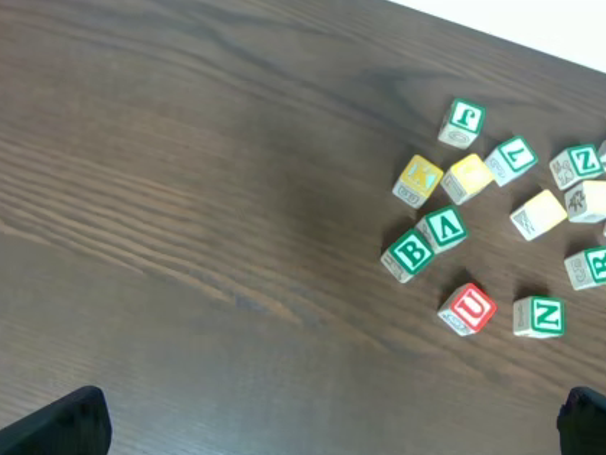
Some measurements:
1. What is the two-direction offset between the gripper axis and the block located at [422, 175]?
79 mm to the right and 50 mm down
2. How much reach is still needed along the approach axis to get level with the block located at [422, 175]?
322 mm
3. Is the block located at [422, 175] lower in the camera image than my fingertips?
no
